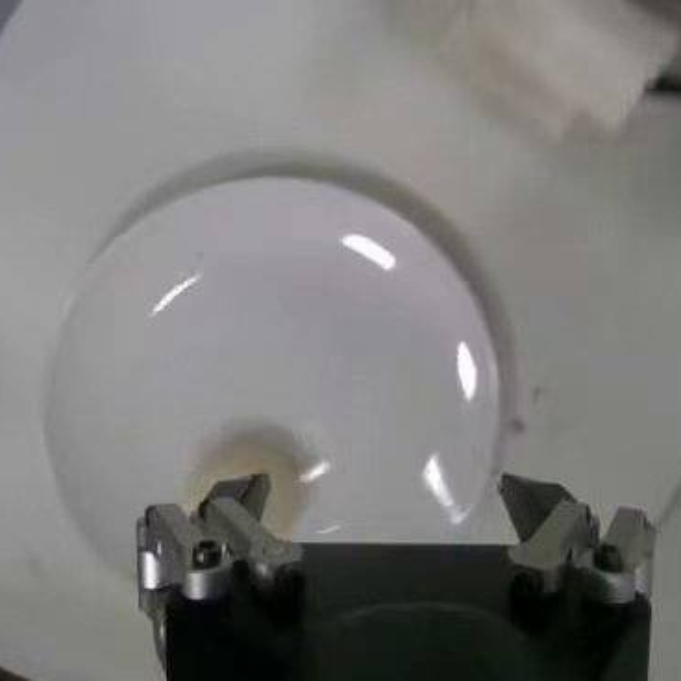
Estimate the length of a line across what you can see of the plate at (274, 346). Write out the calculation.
Physical size ~ 30.1 cm
Opposite edges: (48, 390), (491, 344)
Size in pixels = sqrt((491 - 48)**2 + (390 - 344)**2) = 445 px
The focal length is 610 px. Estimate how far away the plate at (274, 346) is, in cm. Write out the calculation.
Depth = focal length * physical size / size in pixels = 610 * 30.1 / 445 = 41.3 cm
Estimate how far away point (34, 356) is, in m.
0.41
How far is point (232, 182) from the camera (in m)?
0.40
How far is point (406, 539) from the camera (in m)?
0.45
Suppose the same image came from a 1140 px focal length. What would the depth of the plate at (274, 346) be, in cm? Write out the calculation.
Depth = focal length * physical size / size in pixels = 1140 * 30.1 / 445 = 77.1 cm
